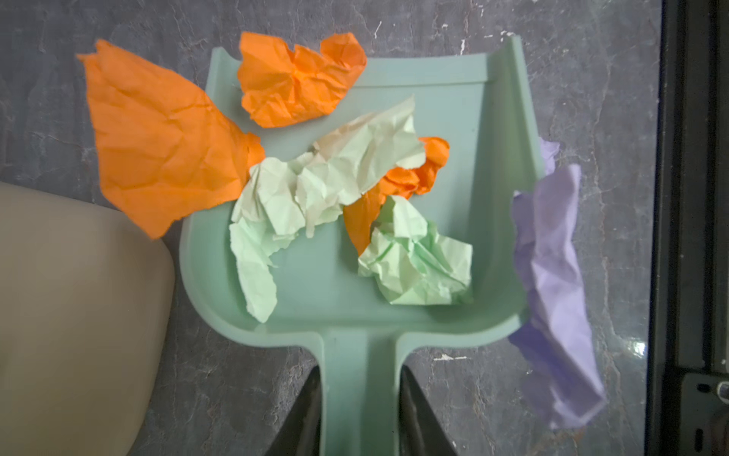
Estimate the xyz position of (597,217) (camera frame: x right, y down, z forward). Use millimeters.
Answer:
(196, -12, 211)

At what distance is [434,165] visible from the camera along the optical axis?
11.2cm

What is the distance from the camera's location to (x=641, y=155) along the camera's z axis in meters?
0.215

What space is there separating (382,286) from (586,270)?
0.647 ft

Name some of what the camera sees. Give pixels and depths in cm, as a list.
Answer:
- lilac scrap [553, 276]: 8.1 cm
- teal dustpan [496, 158]: 11.9 cm

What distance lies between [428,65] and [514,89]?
0.042 meters

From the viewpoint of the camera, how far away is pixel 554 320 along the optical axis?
0.075 m

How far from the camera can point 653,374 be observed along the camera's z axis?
202mm

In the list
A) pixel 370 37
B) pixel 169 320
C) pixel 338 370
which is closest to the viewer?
pixel 338 370

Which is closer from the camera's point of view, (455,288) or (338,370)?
(338,370)

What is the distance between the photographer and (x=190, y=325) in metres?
0.196

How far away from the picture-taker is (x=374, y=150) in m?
0.102

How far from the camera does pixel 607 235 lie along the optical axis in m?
0.210

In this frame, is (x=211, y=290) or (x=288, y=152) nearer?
(x=211, y=290)

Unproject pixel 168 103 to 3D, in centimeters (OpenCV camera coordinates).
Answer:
(-6.7, -4.1, 8.8)

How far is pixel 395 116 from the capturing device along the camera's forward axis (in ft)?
0.357

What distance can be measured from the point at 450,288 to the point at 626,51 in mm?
282

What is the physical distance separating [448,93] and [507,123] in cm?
3.1
